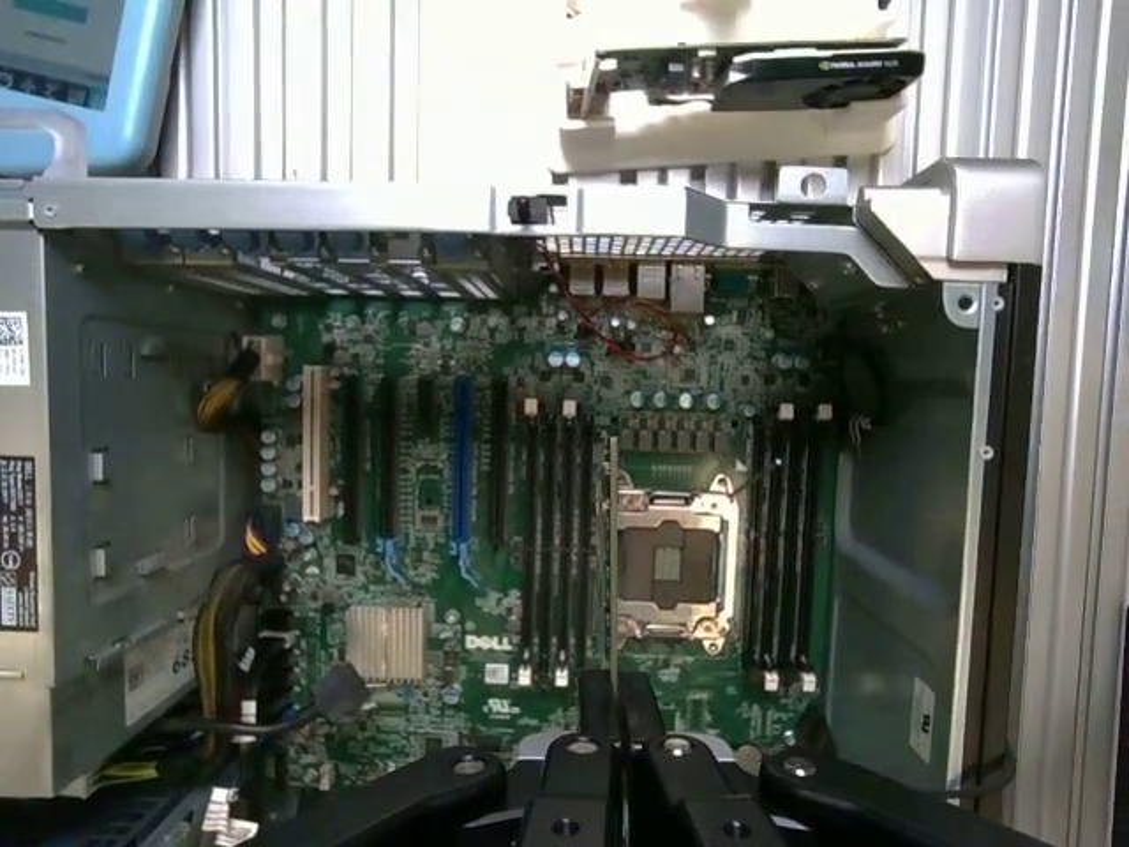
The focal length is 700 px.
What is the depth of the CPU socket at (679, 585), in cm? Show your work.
True span ≈ 8.2 cm
Edges: (679, 493), (679, 637)
Span in the image = 637 - 493 = 144 px
Depth = focal length × true span / span in the image = 700 × 8.2 / 144 = 39.9 cm
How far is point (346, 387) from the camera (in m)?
0.385
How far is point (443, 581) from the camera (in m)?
0.396
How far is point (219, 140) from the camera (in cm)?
39.8
